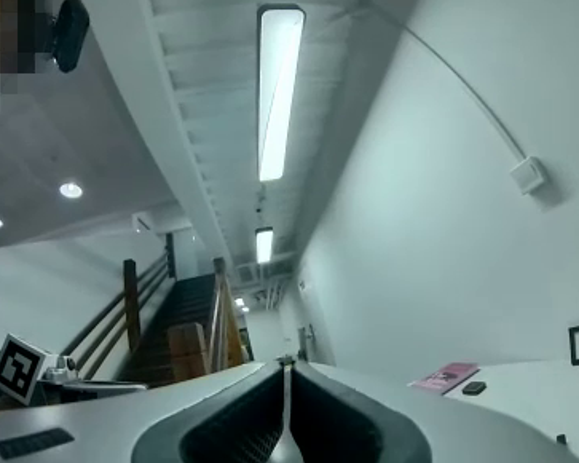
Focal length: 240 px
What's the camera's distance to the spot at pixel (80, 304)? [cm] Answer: 210.9 cm
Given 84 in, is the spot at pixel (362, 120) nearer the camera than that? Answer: Yep
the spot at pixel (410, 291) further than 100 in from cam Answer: Nope
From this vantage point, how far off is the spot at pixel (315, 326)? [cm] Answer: 390.6 cm
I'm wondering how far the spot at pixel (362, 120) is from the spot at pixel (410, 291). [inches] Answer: 43.1 in
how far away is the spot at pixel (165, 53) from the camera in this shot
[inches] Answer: 42.4 in
